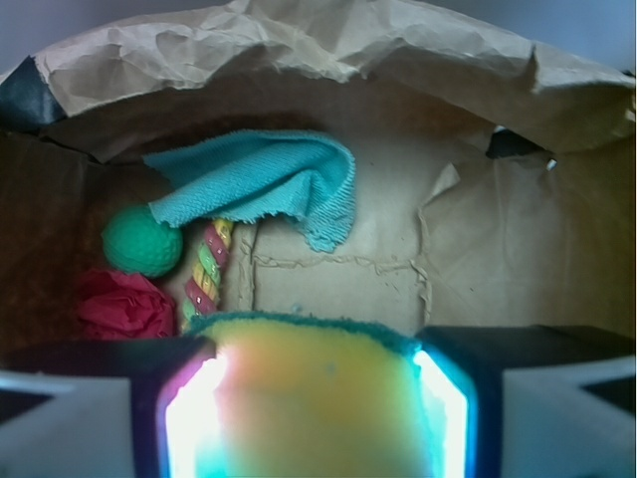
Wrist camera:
I'm trying to tell which is farther from the camera, the point at (458, 206) or the point at (250, 93).
The point at (458, 206)

How much farther off is the point at (315, 95) than the point at (36, 113)?
8.5 cm

Estimate the real-world distance between the point at (315, 95) and the point at (36, 113).
12.4 cm

What's the range from the camera to the point at (492, 296)?
19.1 cm

please estimate depth for the point at (266, 147)
17.4 cm

At what distance from the camera does the point at (205, 144) appear?
17.5 cm

